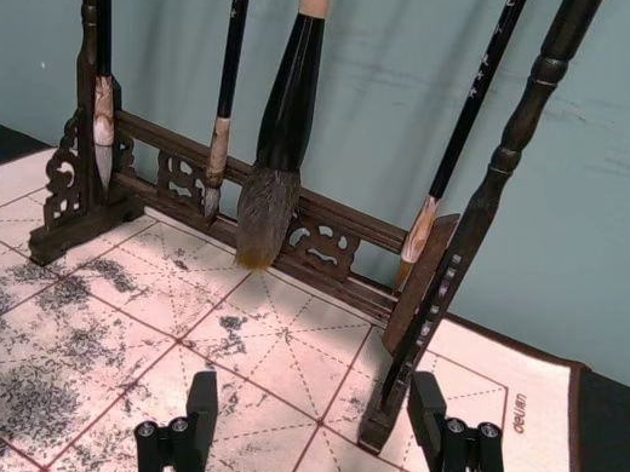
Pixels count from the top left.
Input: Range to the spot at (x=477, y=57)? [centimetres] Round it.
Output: 31 cm
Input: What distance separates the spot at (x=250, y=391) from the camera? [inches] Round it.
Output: 11 in
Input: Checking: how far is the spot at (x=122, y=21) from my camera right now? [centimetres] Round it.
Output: 39 cm
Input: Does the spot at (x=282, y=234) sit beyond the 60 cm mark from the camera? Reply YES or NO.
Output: NO
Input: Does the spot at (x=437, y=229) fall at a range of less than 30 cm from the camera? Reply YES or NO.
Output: YES
